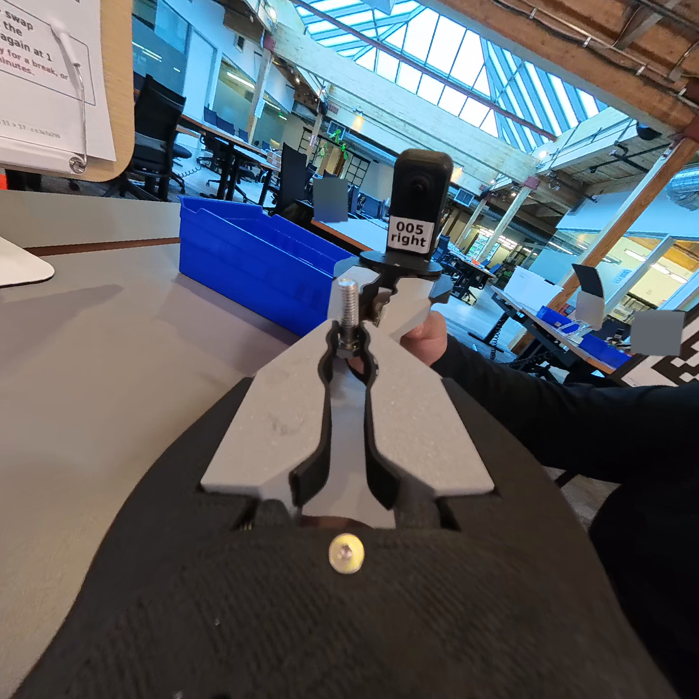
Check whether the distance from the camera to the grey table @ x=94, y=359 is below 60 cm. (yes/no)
yes
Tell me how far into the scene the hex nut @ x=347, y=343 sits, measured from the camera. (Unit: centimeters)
It's roughly 14 cm from the lens.
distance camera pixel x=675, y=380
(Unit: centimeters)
It's about 79 cm away.
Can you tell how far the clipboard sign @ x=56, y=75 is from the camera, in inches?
Roughly 9 in from the viewpoint.
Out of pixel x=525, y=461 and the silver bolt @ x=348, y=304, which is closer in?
Pixel x=525, y=461 sits closer.
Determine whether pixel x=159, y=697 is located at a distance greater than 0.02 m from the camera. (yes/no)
yes
